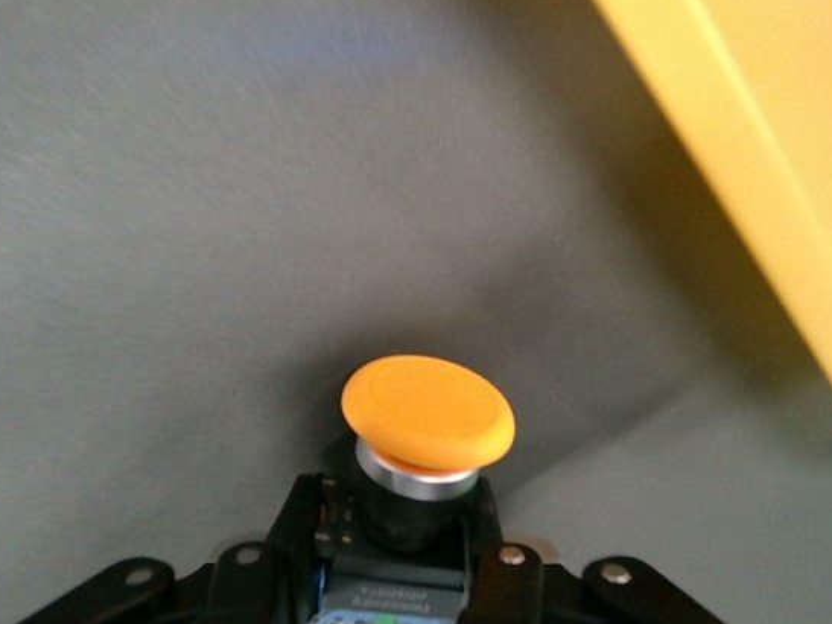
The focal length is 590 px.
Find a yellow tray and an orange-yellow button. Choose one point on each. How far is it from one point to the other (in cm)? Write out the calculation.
Yellow tray: at (765, 47), depth ≈ 13.9 cm
Orange-yellow button: at (426, 413), depth ≈ 13.5 cm
Offset in the image plane ≈ 11.8 cm
Depth offset = 13.9 - 13.5 = 0.4 cm
Total distance = √(offset in the image plane² + depth offset²) = √(11.8² + 0.4²) = 11.8 cm
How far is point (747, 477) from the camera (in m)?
0.191
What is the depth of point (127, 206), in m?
0.132
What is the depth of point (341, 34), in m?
0.125
